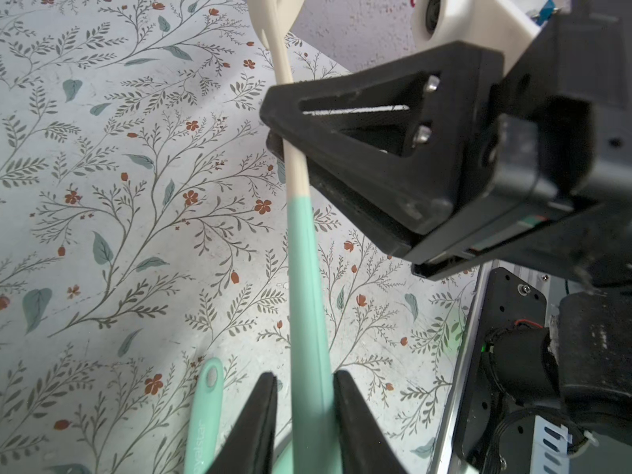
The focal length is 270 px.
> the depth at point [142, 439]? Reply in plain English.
From where the picture was taken, point [142, 439] is about 19.9 centimeters away.
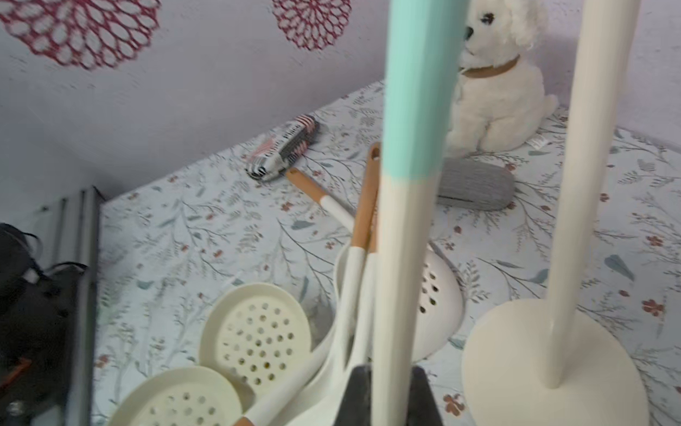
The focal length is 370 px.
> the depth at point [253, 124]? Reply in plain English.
From where the picture was taken, point [253, 124] is about 79.6 centimeters away.
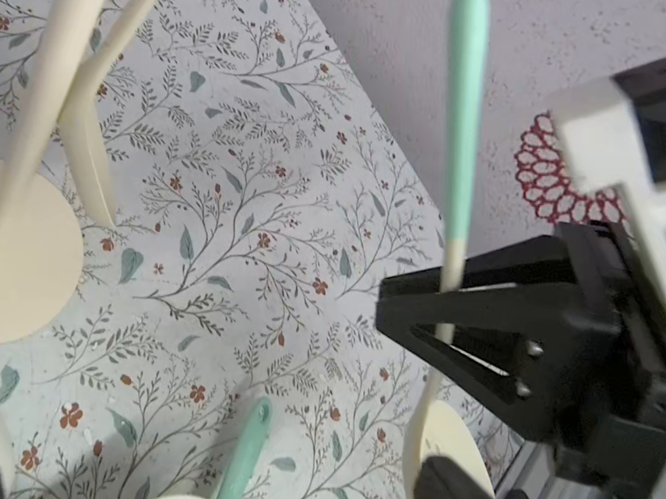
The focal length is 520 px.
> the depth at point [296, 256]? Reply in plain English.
From where the picture was taken, point [296, 256] is about 54.0 centimeters away.
